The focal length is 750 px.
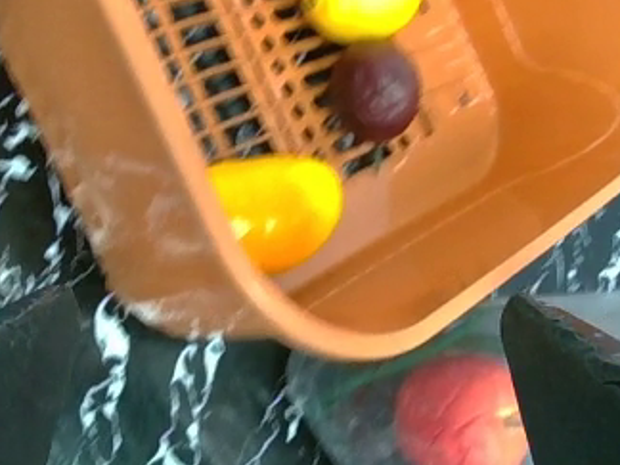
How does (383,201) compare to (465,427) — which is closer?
(465,427)

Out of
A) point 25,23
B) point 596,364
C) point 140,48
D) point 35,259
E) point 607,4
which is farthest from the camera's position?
point 607,4

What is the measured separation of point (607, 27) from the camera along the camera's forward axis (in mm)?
507

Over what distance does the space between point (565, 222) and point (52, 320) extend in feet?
0.99

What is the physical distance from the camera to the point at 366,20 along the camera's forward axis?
467 mm

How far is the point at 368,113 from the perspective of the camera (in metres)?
0.47

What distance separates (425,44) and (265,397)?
0.946 feet

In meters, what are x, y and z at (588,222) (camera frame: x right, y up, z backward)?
(0.253, 0.009, -0.682)

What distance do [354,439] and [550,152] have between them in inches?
9.85

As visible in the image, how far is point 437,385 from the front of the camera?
380 mm

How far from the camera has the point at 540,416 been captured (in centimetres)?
13.3

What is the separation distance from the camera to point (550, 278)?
2.080 feet

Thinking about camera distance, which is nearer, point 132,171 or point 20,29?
point 132,171

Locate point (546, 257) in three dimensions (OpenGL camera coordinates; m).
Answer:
(0.200, -0.021, -0.635)

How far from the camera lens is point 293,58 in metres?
0.50

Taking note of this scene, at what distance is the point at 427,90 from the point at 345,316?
0.833ft

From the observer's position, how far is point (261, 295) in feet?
0.88

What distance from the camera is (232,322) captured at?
0.32 m

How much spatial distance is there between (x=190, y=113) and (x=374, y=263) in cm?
14.3

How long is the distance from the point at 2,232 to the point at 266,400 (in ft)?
0.59

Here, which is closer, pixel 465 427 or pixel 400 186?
pixel 465 427

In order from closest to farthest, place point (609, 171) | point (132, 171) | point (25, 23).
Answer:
point (132, 171), point (25, 23), point (609, 171)

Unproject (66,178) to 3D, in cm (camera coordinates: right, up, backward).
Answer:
(-12.0, 2.6, -36.5)
